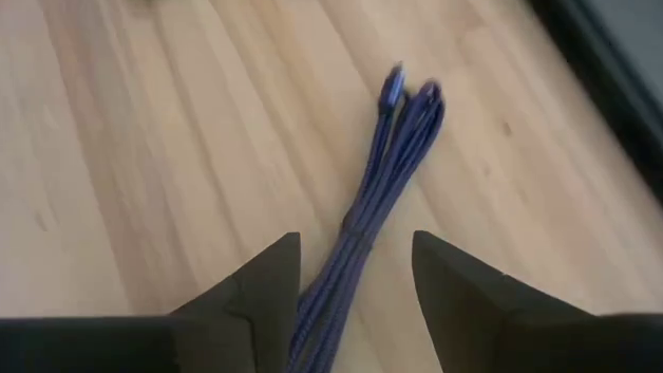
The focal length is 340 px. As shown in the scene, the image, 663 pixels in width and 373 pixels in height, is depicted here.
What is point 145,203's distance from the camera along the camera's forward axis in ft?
0.507

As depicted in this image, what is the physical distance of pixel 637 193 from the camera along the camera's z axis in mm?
198

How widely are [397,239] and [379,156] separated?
4.2 cm

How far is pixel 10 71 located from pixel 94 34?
4.1 cm

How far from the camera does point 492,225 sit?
0.179 meters

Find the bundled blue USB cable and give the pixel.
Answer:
(375, 223)

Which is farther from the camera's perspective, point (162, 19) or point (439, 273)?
point (162, 19)

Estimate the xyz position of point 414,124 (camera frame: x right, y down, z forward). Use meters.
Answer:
(0.042, -0.032, 0.175)

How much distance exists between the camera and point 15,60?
0.534 ft

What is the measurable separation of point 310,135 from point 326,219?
44mm

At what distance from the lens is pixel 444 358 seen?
85mm

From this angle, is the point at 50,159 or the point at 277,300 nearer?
the point at 277,300

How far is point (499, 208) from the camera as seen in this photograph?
0.596 feet

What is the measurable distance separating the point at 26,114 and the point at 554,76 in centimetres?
28.9

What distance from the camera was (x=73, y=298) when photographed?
0.459ft

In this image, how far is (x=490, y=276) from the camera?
0.075 m

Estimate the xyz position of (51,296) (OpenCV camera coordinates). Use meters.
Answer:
(-0.116, 0.046, 0.139)

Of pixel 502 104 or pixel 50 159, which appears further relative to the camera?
pixel 502 104
